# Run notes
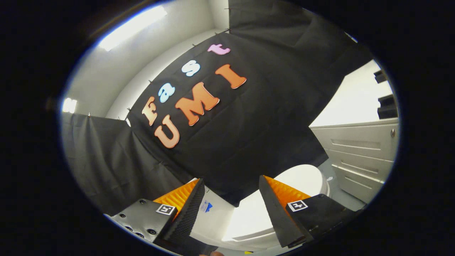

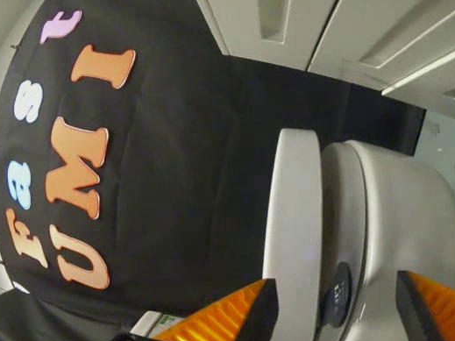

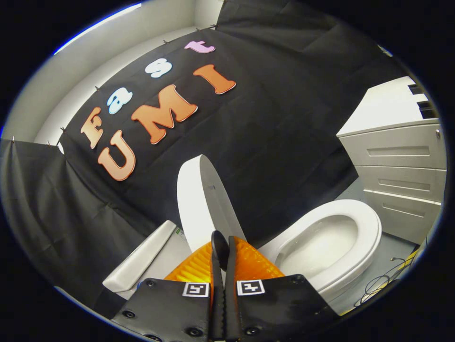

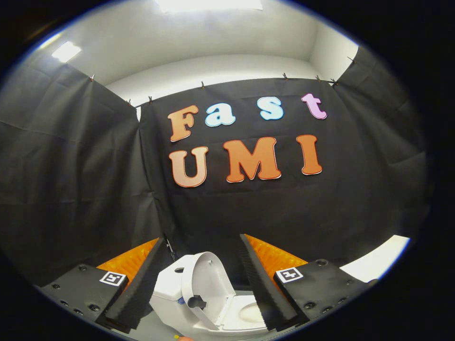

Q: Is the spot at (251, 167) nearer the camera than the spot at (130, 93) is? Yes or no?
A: yes
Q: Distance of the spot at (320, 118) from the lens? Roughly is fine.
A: 1031 mm
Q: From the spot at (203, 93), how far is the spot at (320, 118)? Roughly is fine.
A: 1008 mm
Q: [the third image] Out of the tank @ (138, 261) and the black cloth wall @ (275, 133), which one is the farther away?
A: the black cloth wall
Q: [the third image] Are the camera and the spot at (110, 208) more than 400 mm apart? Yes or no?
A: yes
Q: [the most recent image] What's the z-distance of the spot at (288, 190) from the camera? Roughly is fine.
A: 1022 mm
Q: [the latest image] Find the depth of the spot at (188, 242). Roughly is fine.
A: 1123 mm
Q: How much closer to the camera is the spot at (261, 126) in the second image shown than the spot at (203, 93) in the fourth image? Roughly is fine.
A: 189 mm
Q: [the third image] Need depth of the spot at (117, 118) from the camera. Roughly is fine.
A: 877 mm
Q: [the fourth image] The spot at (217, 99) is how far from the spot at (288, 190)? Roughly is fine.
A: 984 mm
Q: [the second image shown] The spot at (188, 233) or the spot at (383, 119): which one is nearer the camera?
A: the spot at (383, 119)
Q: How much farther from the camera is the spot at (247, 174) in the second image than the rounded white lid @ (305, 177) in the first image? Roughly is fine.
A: 667 mm
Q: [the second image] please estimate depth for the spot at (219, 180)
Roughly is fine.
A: 1079 mm
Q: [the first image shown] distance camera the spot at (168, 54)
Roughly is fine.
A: 1015 mm
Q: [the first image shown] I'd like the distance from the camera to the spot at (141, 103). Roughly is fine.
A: 1126 mm
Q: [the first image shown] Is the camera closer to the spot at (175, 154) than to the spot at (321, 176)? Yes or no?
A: no
